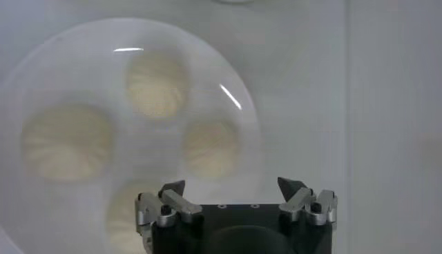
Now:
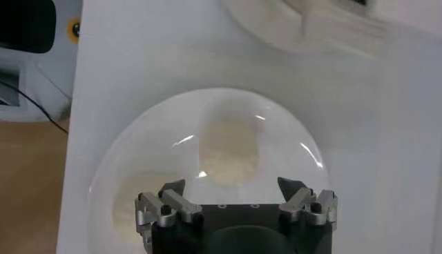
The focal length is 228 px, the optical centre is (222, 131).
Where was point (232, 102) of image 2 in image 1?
[157, 35]
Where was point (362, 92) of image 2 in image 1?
[279, 43]
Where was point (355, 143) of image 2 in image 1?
[277, 88]
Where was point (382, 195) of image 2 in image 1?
[306, 135]
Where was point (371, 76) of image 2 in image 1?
[285, 30]
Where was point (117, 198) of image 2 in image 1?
[27, 133]
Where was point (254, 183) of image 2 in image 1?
[187, 121]
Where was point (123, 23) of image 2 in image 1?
out of view
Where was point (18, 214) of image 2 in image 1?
out of view
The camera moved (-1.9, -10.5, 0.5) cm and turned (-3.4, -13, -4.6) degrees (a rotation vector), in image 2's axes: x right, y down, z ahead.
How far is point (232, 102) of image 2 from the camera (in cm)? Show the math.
Match in image 1: (157, 35)
Lens distortion: small
With the camera's turn undone = (157, 35) rotated by (3.4, 13, 4.6) degrees = (218, 19)
Parallax in y = 19 - 102 = -83 px
Pixels from centre = 19 - 131 = -112 px
Depth = (focal length * move down - pixels from centre * move ahead) / parallax = (228 * (-10.5) - (-112) * 0.5) / (-83) = (-2394 - (-56)) / (-83) = -2338 / (-83) = 28.2 cm
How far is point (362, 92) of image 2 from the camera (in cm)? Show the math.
Match in image 1: (279, 43)
Lens distortion: small
With the camera's turn undone = (279, 43) rotated by (3.4, 13, 4.6) degrees = (349, 26)
Parallax in y = 26 - 92 = -66 px
Pixels from centre = 26 - 131 = -105 px
Depth = (focal length * move down - pixels from centre * move ahead) / parallax = (228 * (-10.5) - (-105) * 0.5) / (-66) = (-2394 - (-52.5)) / (-66) = -2341.5 / (-66) = 35.5 cm
